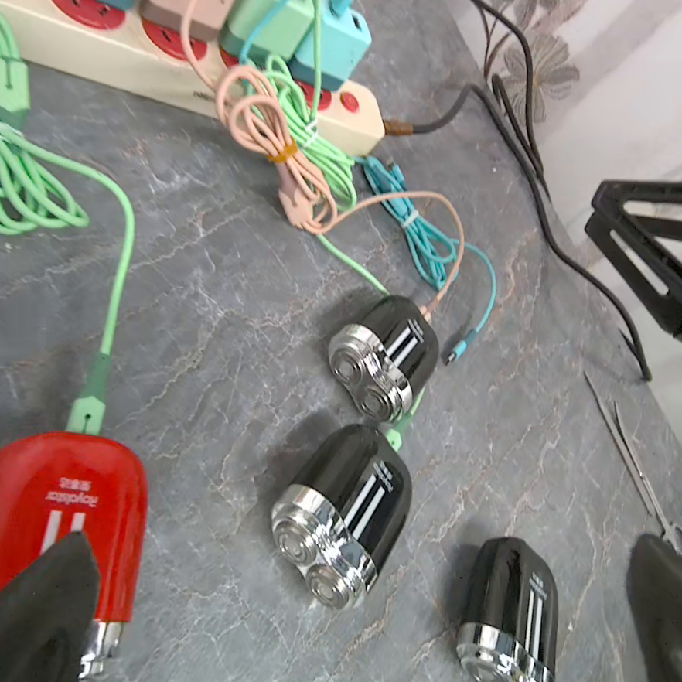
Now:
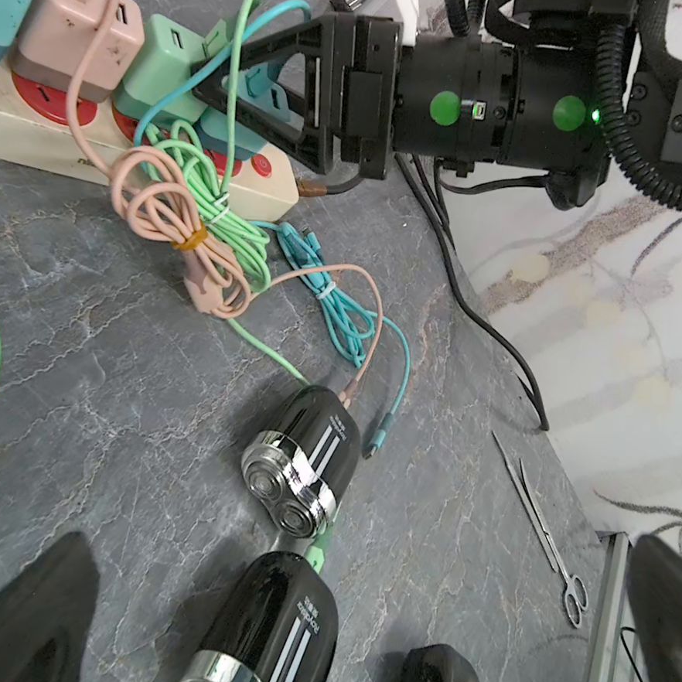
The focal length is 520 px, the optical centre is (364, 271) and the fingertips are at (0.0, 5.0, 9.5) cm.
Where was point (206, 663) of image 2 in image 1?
[295, 493]
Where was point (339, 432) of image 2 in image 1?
[417, 335]
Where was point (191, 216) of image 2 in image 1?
[283, 131]
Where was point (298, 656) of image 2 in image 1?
[373, 506]
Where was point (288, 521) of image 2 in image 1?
[368, 405]
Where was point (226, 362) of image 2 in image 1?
[316, 271]
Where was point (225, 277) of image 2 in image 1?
[314, 192]
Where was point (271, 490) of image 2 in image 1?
[353, 375]
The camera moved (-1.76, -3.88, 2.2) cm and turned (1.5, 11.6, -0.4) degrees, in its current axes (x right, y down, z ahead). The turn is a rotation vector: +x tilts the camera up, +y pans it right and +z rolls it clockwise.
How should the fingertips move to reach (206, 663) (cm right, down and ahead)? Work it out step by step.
Same point in image 1: (295, 493)
Lens distortion: small
Corrected for the turn = (295, 493) rotated by (-1.5, -11.6, 0.4) degrees = (180, 520)
Disparity in y = 520 - 663 = -143 px
Pixels from centre = 520 - 271 = 249 px
Depth = (focal length · move down - pixels from centre · move ahead) / disparity = (520 · (-3.88) - 249 · 2.2) / (-143) = (-2017.6 - 547.8) / (-143) = -2565.4 / (-143) = 17.9 cm
Right of the camera ≈ -5.5 cm
Down from the camera ≈ 12.7 cm
Offset = (right, down, depth) - fingertips = (-5.5, 12.7, 17.9) - (0.0, 5.0, 9.5) = (-5.5, 7.7, 8.4) cm
Between the fingers? no
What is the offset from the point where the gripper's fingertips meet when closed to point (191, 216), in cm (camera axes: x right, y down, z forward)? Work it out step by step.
Same point in image 1: (283, 131)
Lens distortion: small, but non-square pixels can throw off triangulation
Depth by eye ≈ 23.6 cm
Right of the camera ≈ -7.9 cm
Down from the camera ≈ -2.3 cm
Offset = (right, down, depth) - fingertips = (-7.9, -2.3, 23.6) - (0.0, 5.0, 9.5) = (-7.9, -7.3, 14.1) cm
Between the fingers? no
